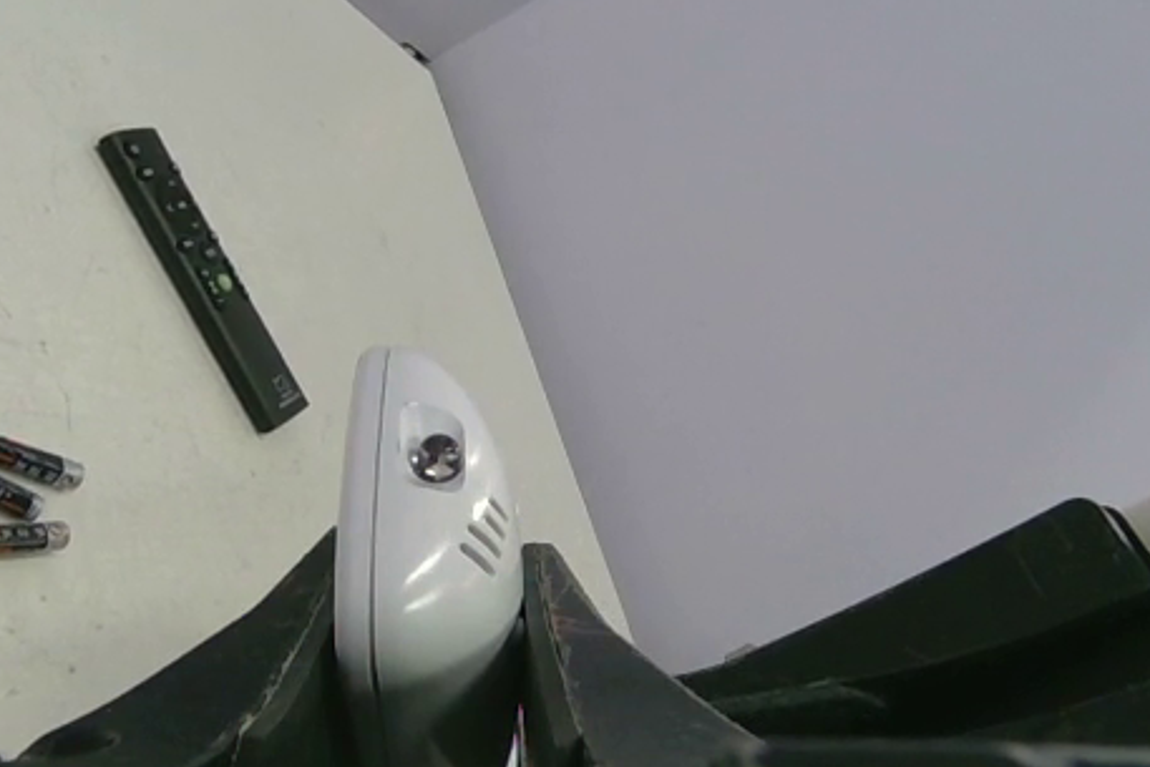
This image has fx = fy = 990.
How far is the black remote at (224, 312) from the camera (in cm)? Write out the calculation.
Physical size ≈ 14.9 cm
Edge pixels: (122, 130), (284, 420)
Size in pixels = √((284 - 122)² + (420 - 130)²) = 332 px
Distance = focal length · physical size / size in pixels = 990 · 14.9 / 332 = 44.4 cm
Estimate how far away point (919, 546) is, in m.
0.781
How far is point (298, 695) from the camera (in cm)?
8.8
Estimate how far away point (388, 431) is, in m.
0.108
